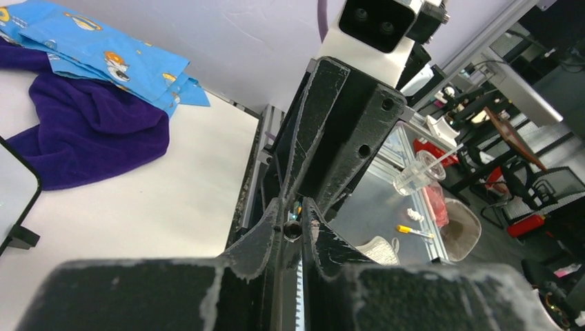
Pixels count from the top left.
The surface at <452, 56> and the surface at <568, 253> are 3.35 m apart.
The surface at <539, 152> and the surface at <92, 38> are 4.59 m apart.
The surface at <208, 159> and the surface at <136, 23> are 0.36 m apart.
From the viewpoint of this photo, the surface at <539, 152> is 3.65 m away.
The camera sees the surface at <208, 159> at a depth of 0.55 m.
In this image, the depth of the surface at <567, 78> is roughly 3.65 m.
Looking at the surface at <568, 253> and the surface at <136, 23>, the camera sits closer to the surface at <136, 23>.
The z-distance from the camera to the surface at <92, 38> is 0.52 m.
